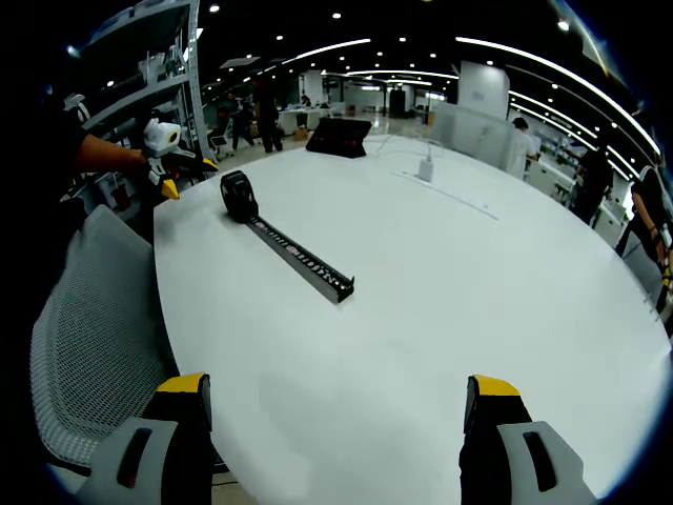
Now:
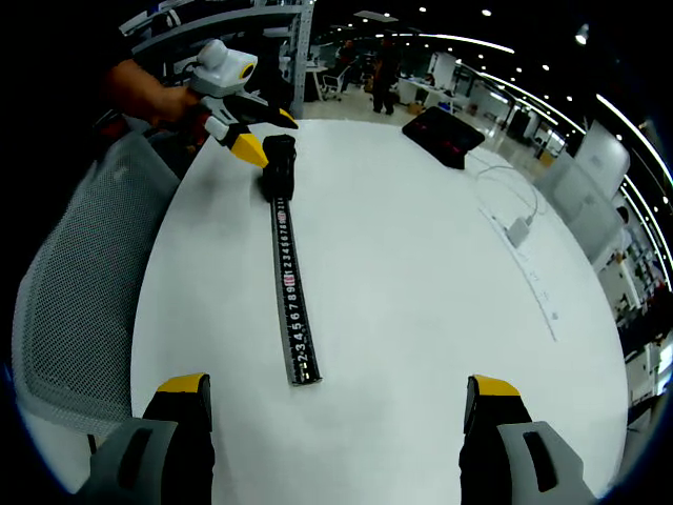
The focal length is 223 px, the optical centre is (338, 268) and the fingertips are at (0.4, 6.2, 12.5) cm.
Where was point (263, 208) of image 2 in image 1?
[240, 229]
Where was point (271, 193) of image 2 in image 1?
[242, 215]
